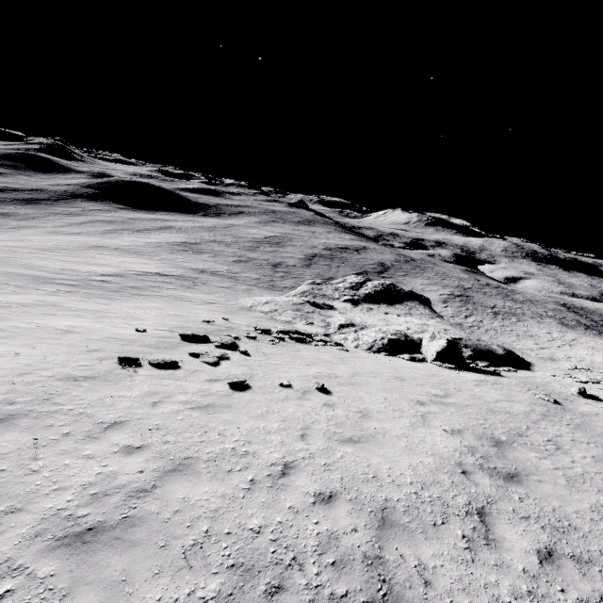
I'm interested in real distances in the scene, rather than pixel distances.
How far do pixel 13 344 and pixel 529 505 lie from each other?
53.6ft

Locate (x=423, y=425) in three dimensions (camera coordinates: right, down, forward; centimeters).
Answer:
(393, 399, 971)

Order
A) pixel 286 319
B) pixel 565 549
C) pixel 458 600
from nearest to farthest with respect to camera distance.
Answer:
pixel 458 600, pixel 565 549, pixel 286 319

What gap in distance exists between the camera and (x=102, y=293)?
2345 centimetres

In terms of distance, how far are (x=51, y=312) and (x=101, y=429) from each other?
42.9 ft

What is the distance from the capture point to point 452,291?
66812mm

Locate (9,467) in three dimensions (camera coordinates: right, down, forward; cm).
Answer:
(-517, 295, 534)

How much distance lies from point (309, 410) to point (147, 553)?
5.67 meters

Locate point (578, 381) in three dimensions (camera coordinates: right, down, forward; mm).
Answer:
(19390, 5582, 21141)

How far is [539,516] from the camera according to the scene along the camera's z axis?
6.44 metres

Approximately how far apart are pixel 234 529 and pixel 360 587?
2095mm

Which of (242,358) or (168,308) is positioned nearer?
(242,358)

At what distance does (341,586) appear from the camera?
14.5 feet

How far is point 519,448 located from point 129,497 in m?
10.4

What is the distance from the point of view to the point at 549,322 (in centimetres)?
5475

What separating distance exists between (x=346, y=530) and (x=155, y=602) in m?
3.04

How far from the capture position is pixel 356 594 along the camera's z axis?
14.3 ft

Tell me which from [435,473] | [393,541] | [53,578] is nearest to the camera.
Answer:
[53,578]

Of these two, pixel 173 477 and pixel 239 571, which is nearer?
pixel 239 571

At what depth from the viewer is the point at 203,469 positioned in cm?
610

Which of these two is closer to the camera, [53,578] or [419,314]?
[53,578]

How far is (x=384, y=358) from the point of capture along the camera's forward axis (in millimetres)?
19750

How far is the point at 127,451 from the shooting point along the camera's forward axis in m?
6.24
